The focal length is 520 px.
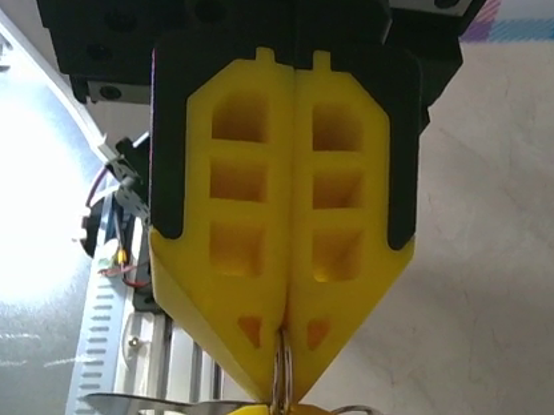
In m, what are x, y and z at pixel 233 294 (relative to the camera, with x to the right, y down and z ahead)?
(-0.008, 0.016, 0.093)

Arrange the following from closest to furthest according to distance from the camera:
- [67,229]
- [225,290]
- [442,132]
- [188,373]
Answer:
[225,290] < [188,373] < [67,229] < [442,132]

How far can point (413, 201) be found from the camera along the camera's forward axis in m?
0.102

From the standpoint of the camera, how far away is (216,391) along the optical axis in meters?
0.452

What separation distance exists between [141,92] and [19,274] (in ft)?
1.491

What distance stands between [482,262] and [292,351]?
0.461 metres

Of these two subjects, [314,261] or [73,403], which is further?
[73,403]

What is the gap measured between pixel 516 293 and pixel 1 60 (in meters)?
0.682

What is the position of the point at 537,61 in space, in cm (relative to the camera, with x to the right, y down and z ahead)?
(32.1, -17.9, 65.8)

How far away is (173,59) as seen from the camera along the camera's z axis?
0.317 feet

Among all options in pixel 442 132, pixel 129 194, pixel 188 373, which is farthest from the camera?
pixel 442 132

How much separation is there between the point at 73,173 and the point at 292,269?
0.551 metres

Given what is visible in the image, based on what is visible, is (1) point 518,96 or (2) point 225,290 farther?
(1) point 518,96

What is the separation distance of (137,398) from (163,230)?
0.400m

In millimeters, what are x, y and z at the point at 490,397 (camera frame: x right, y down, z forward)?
(184, 163, 440)

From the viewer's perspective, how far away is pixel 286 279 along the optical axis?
0.096 metres

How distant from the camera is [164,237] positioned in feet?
0.302

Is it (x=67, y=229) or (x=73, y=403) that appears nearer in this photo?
(x=73, y=403)

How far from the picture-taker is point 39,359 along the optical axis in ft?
1.546

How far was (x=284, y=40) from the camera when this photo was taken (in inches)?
4.16

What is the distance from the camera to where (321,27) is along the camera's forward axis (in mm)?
105

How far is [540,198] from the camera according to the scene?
547mm

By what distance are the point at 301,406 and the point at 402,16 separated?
0.097 m
